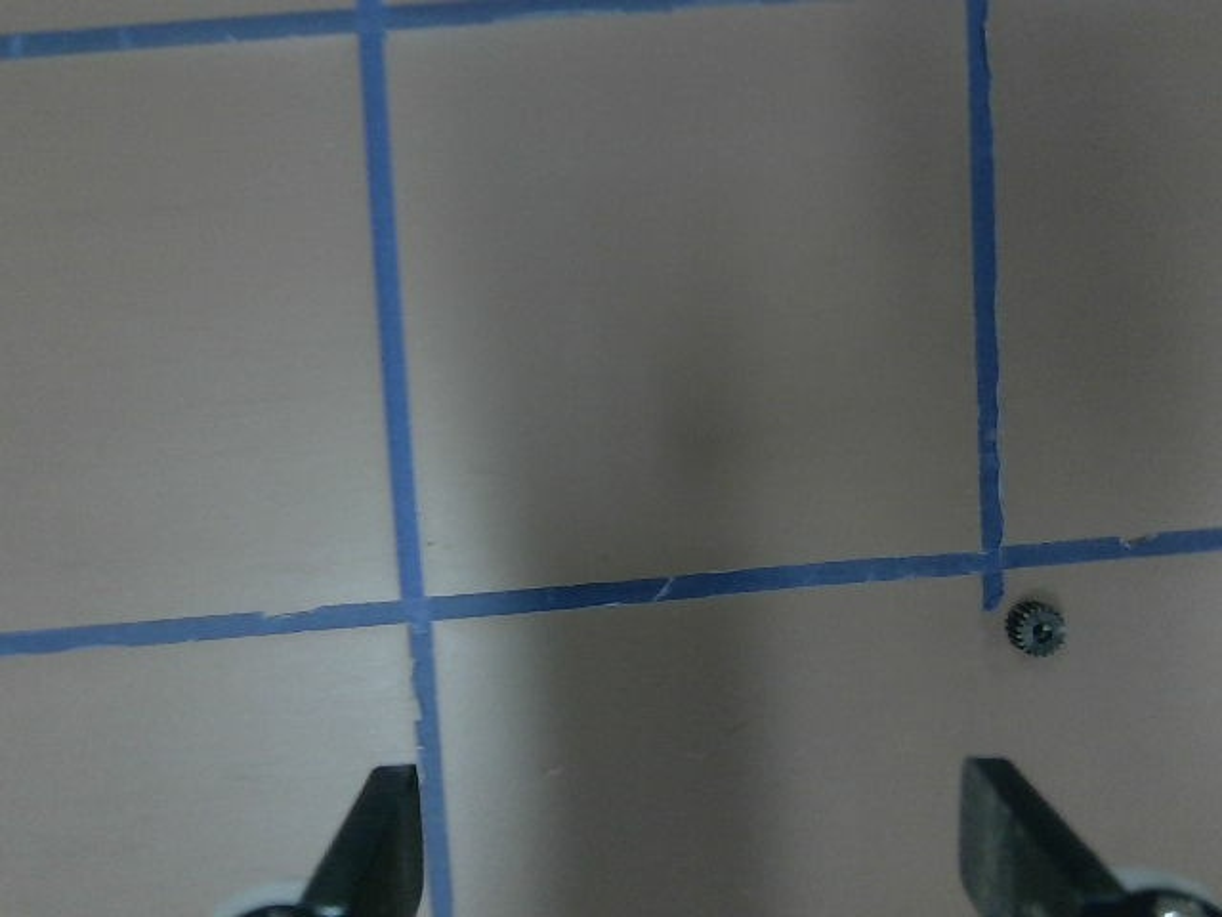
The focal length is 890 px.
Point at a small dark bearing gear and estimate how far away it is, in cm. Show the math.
Location: (1033, 621)
Edge pixels: (1007, 628), (1064, 628)
Size in pixels = 1064 - 1007 = 57 px
Actual size: about 2.4 cm
Depth = focal length * actual size / size in pixels = 890 * 2.4 / 57 = 37.5 cm
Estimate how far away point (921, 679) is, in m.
0.38
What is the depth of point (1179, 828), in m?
0.39
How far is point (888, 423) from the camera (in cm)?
37.0
